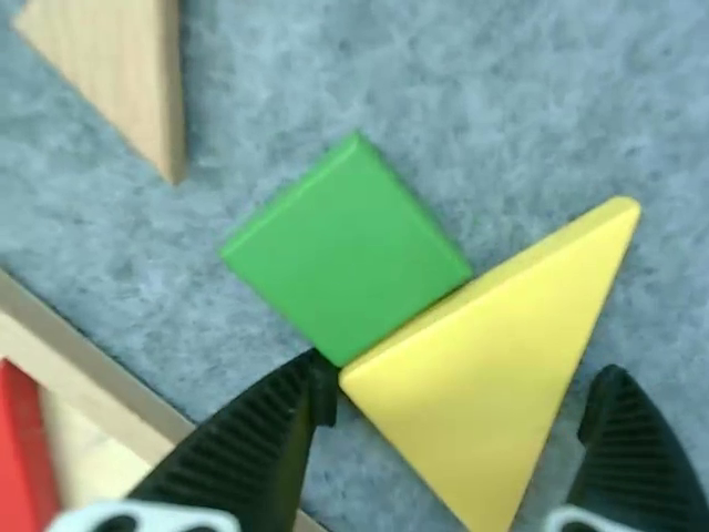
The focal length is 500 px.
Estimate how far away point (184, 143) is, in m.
0.094
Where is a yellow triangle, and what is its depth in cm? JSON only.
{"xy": [486, 355], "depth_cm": 10.0}
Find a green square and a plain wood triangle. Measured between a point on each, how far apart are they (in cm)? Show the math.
Green square: pixel (342, 248), depth ≈ 9.2 cm
Plain wood triangle: pixel (111, 67), depth ≈ 8.0 cm
Offset across the image ≈ 4.6 cm
Depth offset = 9.2 − 8.0 = 1.2 cm
Distance = √(offset across the image² + depth offset²) = √(4.6² + 1.2²) = 4.8 cm
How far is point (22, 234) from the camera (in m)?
0.102
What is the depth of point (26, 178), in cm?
9.8
